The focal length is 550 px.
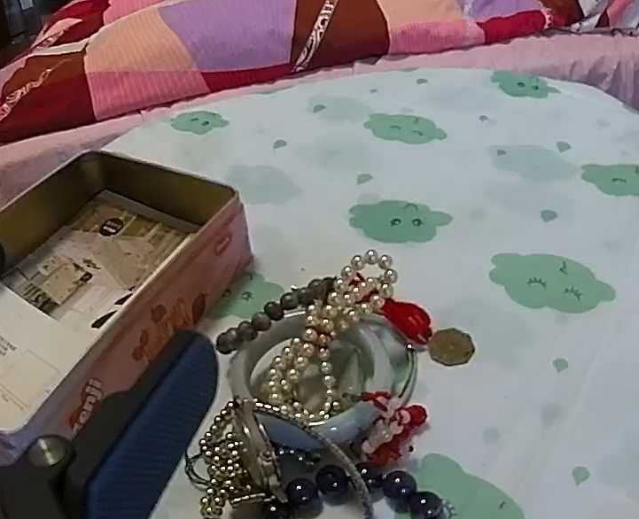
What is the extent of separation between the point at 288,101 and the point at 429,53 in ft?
1.878

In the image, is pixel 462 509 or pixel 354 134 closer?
pixel 462 509

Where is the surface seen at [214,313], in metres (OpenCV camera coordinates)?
(-0.060, 0.031, 0.307)

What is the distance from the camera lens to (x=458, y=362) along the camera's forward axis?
25.6cm

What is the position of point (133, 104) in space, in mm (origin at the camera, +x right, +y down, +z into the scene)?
(-330, -252, 873)

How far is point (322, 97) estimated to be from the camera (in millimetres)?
491

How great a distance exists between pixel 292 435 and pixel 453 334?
0.329 ft

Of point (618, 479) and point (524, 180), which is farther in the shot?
point (524, 180)

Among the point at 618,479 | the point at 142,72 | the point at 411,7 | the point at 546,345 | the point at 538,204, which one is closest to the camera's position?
the point at 618,479

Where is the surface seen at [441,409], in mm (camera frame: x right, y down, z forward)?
(53, 70, 238)

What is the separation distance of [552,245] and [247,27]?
2.513 ft

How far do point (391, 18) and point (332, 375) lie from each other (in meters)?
0.866

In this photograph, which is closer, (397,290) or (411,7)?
(397,290)

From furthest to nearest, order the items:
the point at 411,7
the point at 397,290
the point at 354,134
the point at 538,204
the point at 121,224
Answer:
the point at 411,7, the point at 354,134, the point at 121,224, the point at 538,204, the point at 397,290

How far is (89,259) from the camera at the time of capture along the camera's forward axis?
0.347 m

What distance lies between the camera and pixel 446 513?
0.197 metres

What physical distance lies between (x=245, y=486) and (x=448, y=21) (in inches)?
38.28

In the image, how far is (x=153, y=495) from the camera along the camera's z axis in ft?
0.283

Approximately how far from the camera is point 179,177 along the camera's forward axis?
13.45 inches

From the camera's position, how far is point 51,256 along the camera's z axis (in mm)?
349

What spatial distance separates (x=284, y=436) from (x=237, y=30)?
83.2 centimetres

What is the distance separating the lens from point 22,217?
1.094 feet

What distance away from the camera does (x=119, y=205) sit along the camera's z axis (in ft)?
1.265
